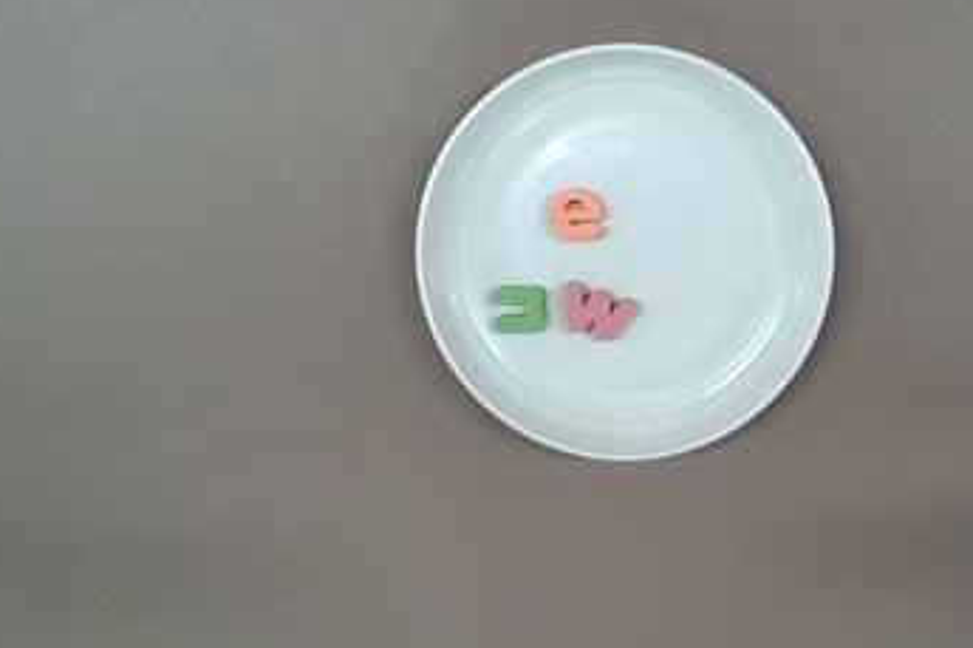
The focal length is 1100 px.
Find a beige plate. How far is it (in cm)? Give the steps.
Position in the image: (722, 140)
Opposite edges: (414, 254), (835, 254)
Apparent size = 835 - 414 = 421 px
Physical size ≈ 20.1 cm
Distance from the camera = focal length × physical size / apparent size = 1100 × 20.1 / 421 = 52.5 cm
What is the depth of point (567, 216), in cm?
53.6
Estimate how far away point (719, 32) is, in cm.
52.4
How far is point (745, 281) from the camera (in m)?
0.542
